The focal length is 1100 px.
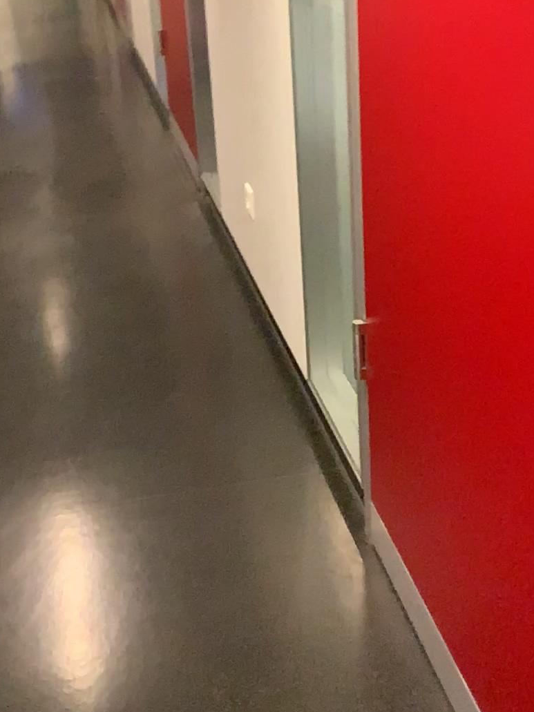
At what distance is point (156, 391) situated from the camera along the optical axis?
2925 millimetres

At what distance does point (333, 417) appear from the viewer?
8.47 ft

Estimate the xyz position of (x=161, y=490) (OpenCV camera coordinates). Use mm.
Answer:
(-237, 300, 2518)

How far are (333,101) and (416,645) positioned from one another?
3.44 ft

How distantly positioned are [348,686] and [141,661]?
1.21 feet

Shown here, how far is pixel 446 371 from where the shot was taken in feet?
5.44

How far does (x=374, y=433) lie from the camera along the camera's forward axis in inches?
83.6

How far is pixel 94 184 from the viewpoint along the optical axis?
4.52 meters

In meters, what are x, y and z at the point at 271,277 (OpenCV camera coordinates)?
(0.01, -0.20, 2.83)

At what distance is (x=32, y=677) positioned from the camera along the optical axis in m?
2.01

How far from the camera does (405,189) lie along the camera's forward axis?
170cm

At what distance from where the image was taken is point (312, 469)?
2.57 meters

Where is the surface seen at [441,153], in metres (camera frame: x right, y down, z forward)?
(0.24, -0.28, 1.52)

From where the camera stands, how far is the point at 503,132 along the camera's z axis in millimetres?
1299
